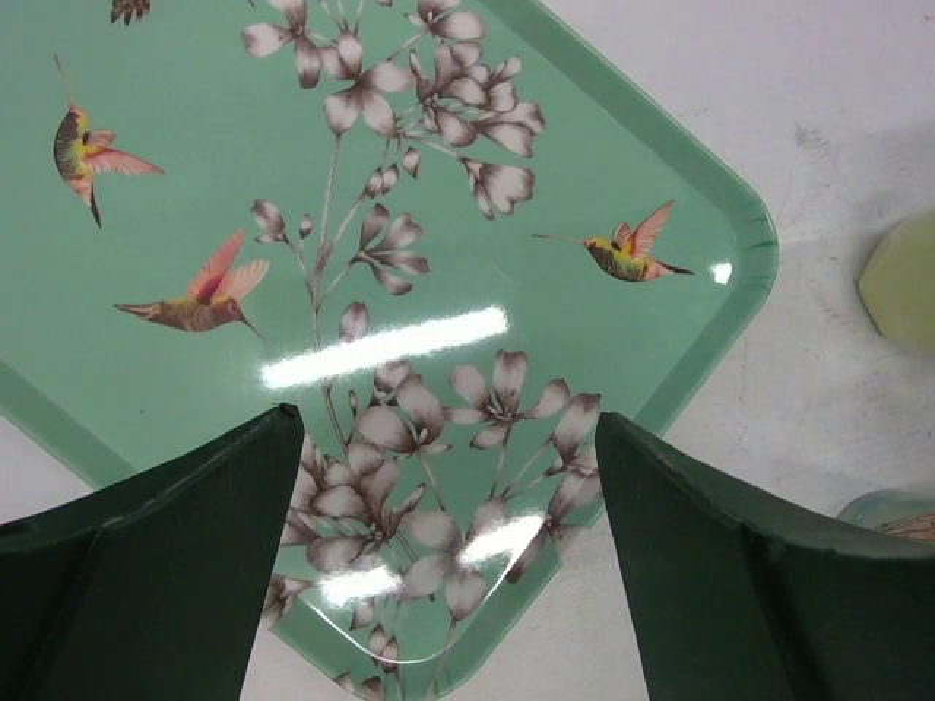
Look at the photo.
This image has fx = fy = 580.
Operator: What advance is still needed to bring the fingertips level with the tray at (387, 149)? (Unit: cm) A rough figure will do.
Robot: approximately 18 cm
Operator: Is the tray leftward or rightward of the gripper?
Robot: left
